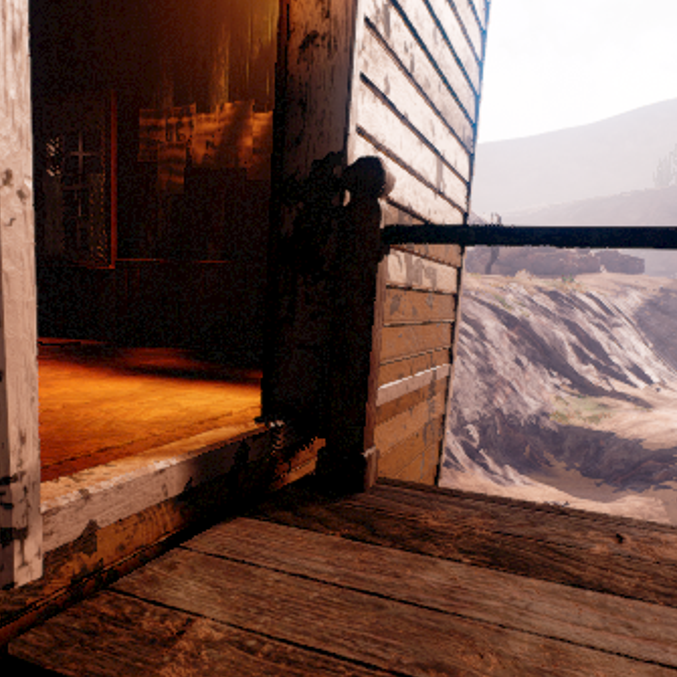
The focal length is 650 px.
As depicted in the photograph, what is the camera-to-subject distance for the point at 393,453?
4173 mm

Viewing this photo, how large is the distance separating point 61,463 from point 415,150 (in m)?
2.77

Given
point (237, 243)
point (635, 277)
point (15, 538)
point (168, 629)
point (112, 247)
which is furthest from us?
point (635, 277)

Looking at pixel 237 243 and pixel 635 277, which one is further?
pixel 635 277

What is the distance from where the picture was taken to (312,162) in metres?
2.62

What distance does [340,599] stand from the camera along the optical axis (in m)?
1.47

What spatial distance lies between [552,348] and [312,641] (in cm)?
2859

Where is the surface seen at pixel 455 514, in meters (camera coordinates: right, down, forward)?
(0.40, 0.61, 2.19)

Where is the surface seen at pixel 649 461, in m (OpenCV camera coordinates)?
(9.62, 4.00, 20.91)

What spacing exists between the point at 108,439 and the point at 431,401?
10.5ft

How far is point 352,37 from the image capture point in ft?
8.42

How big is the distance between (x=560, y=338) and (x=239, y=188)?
25270 millimetres

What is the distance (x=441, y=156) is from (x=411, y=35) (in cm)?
99

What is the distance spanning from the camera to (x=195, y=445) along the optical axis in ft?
6.41

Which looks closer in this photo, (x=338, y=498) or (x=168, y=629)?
(x=168, y=629)

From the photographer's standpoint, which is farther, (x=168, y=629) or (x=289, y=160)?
(x=289, y=160)

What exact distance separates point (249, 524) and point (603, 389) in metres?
27.6

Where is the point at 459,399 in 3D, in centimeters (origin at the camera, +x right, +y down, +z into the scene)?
(426, 232, 2365)

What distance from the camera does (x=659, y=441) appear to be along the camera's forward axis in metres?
21.8

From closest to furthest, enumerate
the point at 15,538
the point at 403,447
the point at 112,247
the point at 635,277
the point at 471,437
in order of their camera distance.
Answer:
1. the point at 15,538
2. the point at 403,447
3. the point at 112,247
4. the point at 471,437
5. the point at 635,277

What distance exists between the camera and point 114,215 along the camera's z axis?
264 inches

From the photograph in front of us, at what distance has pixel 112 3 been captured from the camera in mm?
6660

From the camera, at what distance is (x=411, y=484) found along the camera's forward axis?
2.53 metres
